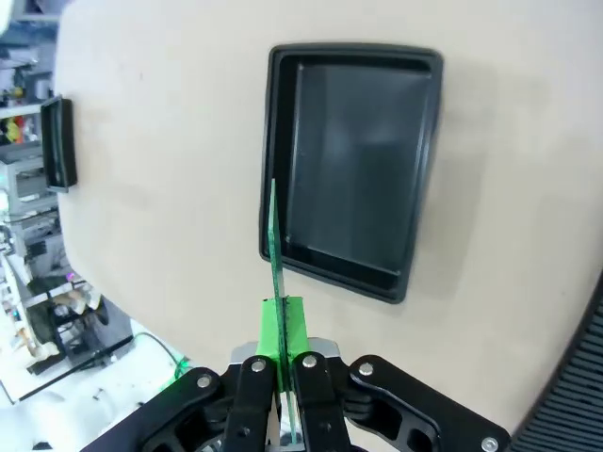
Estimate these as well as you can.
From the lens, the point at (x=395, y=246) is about 275 millimeters away.
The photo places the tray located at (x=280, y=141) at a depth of 284 millimeters.
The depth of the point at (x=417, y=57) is 203 millimeters.
